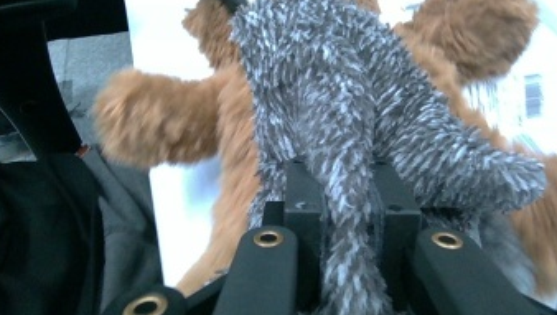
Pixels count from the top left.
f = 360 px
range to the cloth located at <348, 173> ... 8.3 cm
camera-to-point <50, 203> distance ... 33.6 cm
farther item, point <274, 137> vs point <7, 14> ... point <7, 14>
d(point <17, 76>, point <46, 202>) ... 21.4 cm
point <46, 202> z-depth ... 33.6 cm
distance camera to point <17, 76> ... 45.5 cm
